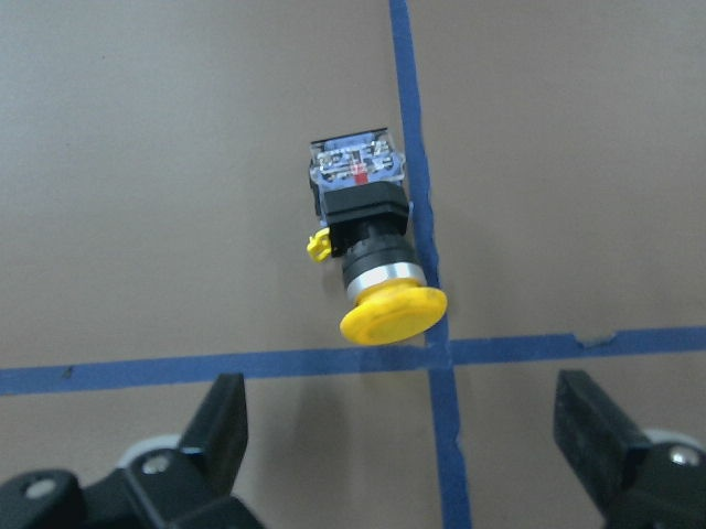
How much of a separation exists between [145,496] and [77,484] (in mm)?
20

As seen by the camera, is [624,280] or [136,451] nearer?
[136,451]

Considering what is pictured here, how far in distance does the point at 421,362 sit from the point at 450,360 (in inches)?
0.43

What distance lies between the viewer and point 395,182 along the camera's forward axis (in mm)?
195

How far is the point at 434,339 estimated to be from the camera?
20.0cm

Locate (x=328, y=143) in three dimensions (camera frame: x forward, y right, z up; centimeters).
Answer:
(20.1, -1.3, 4.6)

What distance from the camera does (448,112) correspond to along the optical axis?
0.25 metres

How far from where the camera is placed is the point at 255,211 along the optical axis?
22.2 cm

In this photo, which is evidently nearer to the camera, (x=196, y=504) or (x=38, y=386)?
(x=196, y=504)

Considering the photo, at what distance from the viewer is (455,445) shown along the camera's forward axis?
7.26 inches

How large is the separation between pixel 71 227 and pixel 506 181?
18.9 cm

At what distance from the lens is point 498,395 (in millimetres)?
192

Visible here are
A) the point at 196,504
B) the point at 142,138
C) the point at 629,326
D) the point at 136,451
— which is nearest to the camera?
the point at 196,504

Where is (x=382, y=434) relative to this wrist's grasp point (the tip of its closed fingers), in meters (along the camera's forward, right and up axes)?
(0.026, -0.004, -0.023)

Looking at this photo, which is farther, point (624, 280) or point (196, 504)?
point (624, 280)

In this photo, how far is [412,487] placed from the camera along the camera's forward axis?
17.8cm

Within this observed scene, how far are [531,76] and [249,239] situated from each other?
6.30 inches

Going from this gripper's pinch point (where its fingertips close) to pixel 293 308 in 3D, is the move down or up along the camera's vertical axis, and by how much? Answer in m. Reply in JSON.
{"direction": "up", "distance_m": 0.021}

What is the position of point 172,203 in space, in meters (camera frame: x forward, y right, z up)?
(0.222, -0.082, 0.026)

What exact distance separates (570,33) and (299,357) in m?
0.22

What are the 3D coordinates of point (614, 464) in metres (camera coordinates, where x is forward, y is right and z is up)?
(0.109, 0.054, -0.043)

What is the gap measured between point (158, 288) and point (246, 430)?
0.283ft

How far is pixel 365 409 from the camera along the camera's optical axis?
0.19m

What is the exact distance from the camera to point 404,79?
0.25m

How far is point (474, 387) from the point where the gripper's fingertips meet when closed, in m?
0.05

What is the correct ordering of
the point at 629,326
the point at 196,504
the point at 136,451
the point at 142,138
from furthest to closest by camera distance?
the point at 142,138 > the point at 629,326 > the point at 136,451 > the point at 196,504

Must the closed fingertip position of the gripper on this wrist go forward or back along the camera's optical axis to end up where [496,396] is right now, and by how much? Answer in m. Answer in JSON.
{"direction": "forward", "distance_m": 0.033}
